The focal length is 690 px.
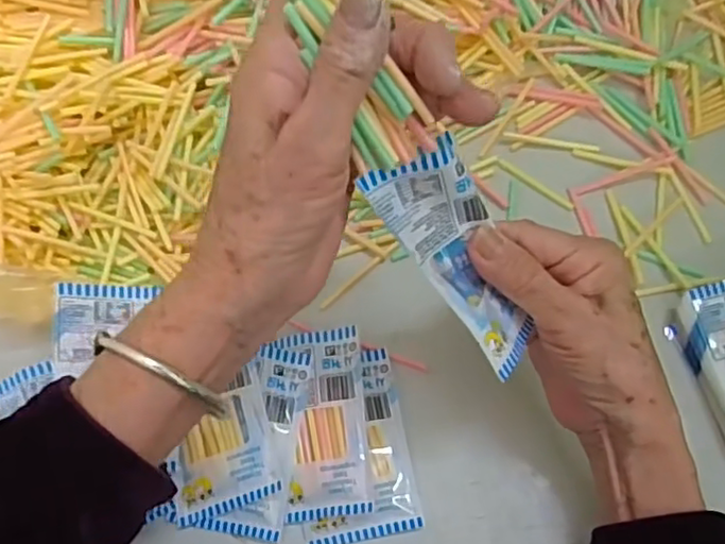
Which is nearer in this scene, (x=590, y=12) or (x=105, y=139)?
(x=105, y=139)

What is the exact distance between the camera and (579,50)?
1.549ft

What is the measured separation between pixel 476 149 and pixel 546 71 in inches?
2.78

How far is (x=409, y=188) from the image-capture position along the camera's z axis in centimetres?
30.0

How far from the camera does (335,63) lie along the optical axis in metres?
0.26

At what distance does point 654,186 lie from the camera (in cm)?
43.7

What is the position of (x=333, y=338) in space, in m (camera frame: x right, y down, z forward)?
(-0.015, 0.040, 0.393)

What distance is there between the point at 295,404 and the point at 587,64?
0.29m

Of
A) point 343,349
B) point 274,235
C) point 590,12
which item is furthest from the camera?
point 590,12

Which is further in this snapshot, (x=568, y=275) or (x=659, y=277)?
(x=659, y=277)

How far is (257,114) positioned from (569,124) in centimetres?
26.1

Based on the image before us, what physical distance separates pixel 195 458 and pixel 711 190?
0.34m

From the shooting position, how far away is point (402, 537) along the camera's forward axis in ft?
1.18

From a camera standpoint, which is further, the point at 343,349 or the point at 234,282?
the point at 343,349

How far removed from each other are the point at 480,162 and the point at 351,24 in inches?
8.31

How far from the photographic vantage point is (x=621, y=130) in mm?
453

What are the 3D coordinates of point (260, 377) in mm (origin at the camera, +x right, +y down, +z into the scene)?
(-56, 61, 385)

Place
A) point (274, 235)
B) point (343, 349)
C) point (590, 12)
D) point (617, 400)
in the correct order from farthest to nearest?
point (590, 12)
point (343, 349)
point (617, 400)
point (274, 235)

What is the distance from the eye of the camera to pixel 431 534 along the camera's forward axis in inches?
14.12

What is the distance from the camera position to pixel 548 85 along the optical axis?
1.535 feet

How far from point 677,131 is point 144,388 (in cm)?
35.7

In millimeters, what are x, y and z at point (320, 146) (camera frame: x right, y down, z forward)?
(-14, -41, 250)

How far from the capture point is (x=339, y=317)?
16.48 inches
